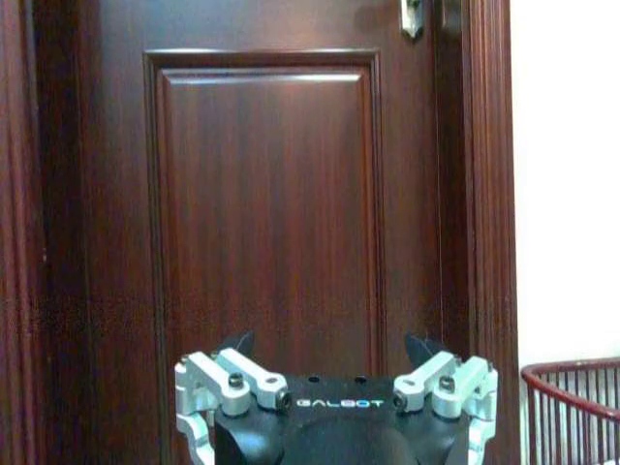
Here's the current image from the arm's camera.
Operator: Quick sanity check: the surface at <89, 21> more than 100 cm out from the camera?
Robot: no
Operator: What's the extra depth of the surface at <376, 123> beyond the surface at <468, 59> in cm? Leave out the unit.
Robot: 9.4
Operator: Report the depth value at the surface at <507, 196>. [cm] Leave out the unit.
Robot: 53.1
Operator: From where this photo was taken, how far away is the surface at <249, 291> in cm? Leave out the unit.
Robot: 61.7
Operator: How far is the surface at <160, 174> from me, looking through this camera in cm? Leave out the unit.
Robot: 59.6
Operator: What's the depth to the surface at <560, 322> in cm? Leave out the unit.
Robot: 56.9
